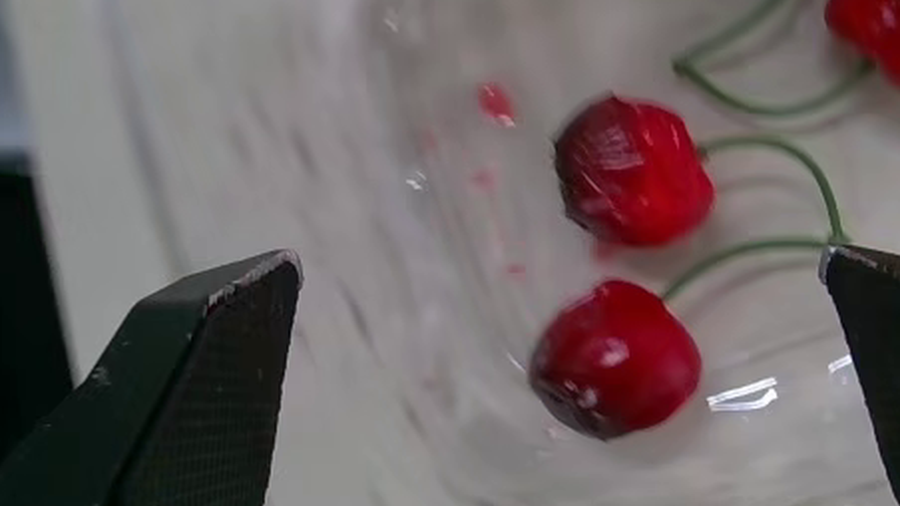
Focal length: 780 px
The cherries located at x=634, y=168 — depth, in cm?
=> Estimated at 15.3 cm.
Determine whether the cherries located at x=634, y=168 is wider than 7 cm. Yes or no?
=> no
